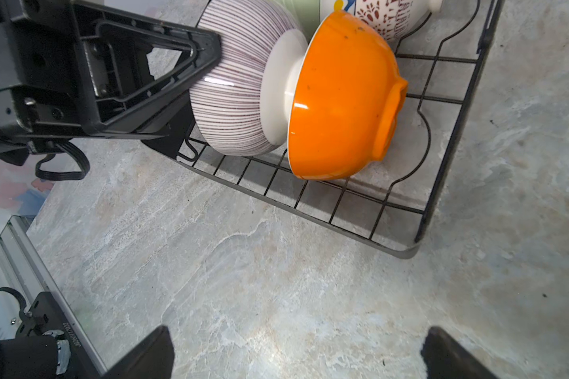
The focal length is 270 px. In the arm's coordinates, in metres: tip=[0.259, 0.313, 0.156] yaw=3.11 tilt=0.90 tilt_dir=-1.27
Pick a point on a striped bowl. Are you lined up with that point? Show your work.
Striped bowl: pixel (238, 76)
Where the gripper would land if lowered straight down: (368, 319)
Offset right in the picture ≈ -0.045 m
Offset up in the picture ≈ 0.133 m
Picture right, in the arm's axes = (cos(yaw), sin(yaw)) = (cos(3.11), sin(3.11)) = (-1.000, 0.032)
Picture up, in the arm's axes = (-sin(yaw), cos(yaw)) = (-0.032, -1.000)
Move = offset right * picture right + offset up * picture up = -0.045 * (-1.000, 0.032) + 0.133 * (-0.032, -1.000) = (0.041, -0.134) m
New position = tip + move = (0.259, 0.313) + (0.041, -0.134) = (0.300, 0.179) m
Distance to move = sqrt(0.041^2 + (-0.134)^2) = 0.140 m
Lined up (within 0.02 m)? 0.140 >= 0.02, so no
